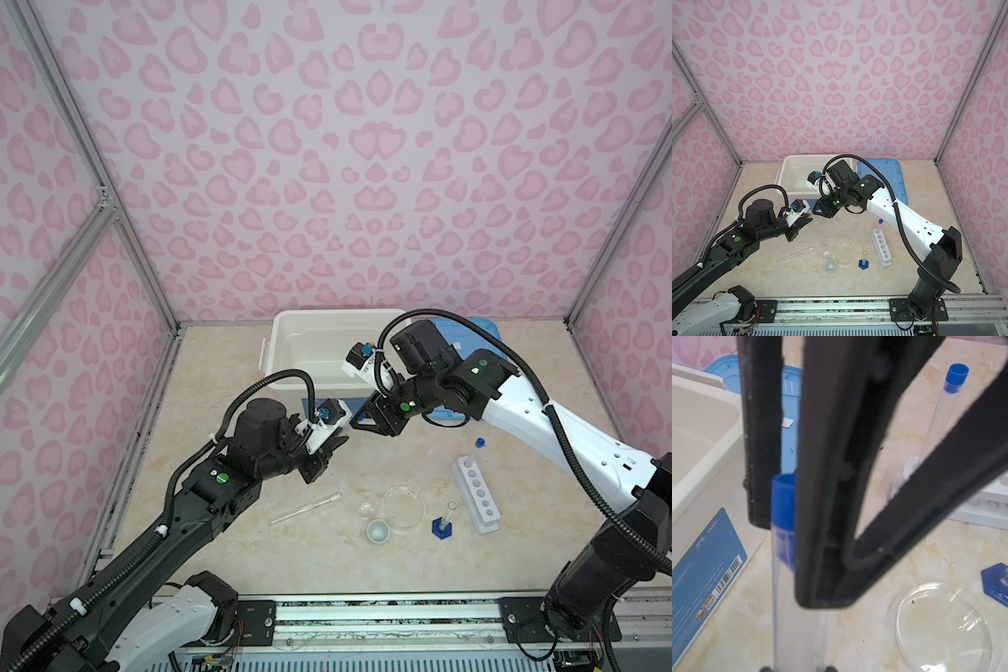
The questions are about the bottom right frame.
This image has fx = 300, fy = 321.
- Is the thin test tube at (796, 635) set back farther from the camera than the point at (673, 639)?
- no
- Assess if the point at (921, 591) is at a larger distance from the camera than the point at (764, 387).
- yes
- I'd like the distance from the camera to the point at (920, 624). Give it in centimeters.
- roughly 31.4 cm
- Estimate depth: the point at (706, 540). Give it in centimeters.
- roughly 25.0 cm
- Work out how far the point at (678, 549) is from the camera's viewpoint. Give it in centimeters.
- roughly 21.8 cm
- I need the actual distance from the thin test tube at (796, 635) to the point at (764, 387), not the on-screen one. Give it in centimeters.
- roughly 5.8 cm
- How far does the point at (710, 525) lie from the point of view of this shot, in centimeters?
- roughly 24.7 cm
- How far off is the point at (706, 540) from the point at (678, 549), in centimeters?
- roughly 3.3 cm
